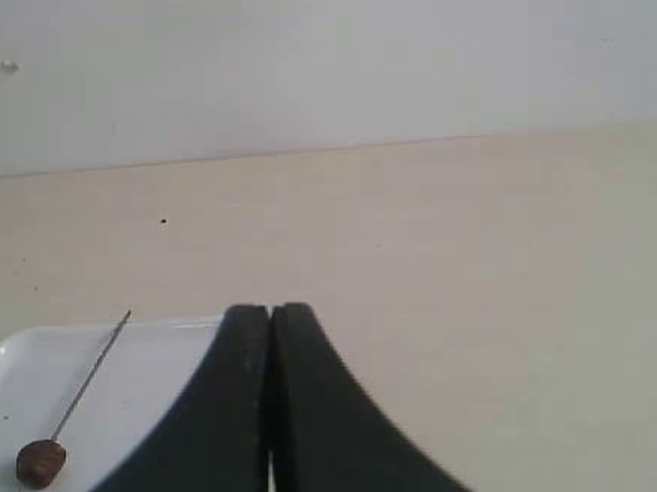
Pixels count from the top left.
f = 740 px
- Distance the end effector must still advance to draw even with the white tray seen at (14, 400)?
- around 297 mm
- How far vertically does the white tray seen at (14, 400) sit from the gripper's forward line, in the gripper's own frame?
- down: 245 mm
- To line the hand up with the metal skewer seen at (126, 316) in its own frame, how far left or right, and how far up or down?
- left: 96 mm, down: 226 mm
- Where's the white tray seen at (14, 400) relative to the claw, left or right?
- left
